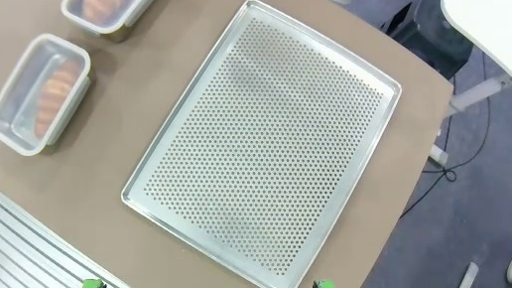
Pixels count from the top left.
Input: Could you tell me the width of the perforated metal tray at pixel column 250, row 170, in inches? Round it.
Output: 12 in
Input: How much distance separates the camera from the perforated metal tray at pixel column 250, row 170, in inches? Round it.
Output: 22 in
